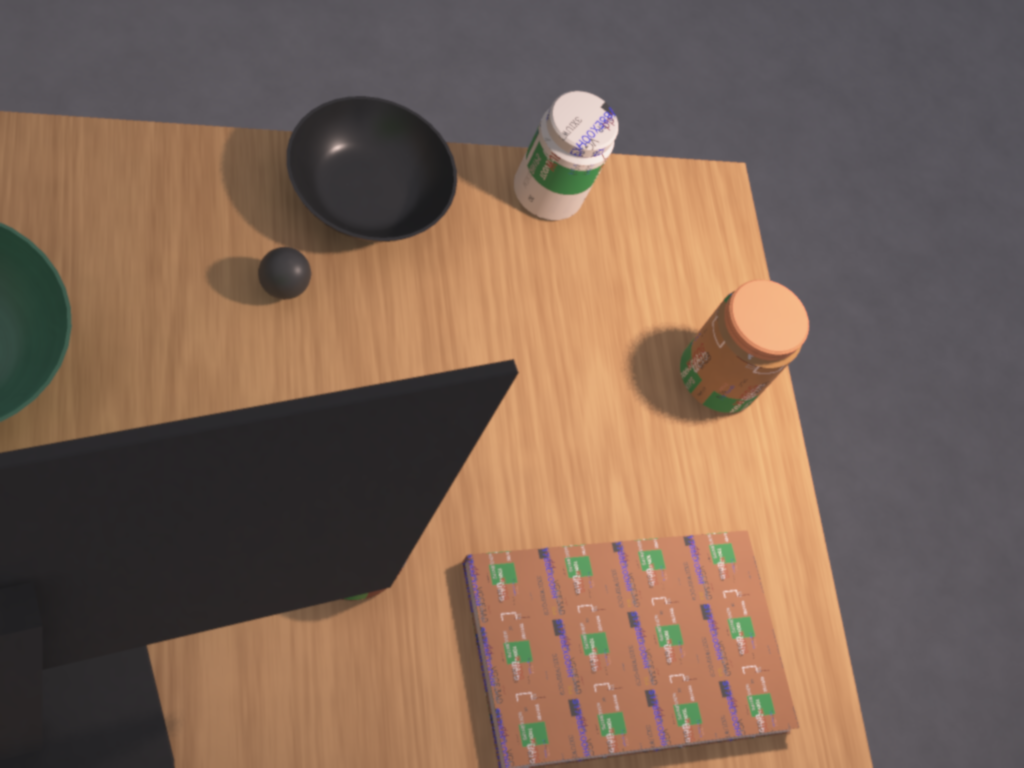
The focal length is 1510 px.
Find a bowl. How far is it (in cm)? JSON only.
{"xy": [371, 168], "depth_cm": 131.0}
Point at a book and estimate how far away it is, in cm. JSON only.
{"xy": [625, 648], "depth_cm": 115.6}
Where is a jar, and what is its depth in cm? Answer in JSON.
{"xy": [744, 346], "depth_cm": 120.9}
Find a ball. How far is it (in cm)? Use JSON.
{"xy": [284, 273], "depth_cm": 119.8}
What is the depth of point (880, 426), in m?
2.263
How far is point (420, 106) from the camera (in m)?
2.302
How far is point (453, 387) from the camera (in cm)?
74.3
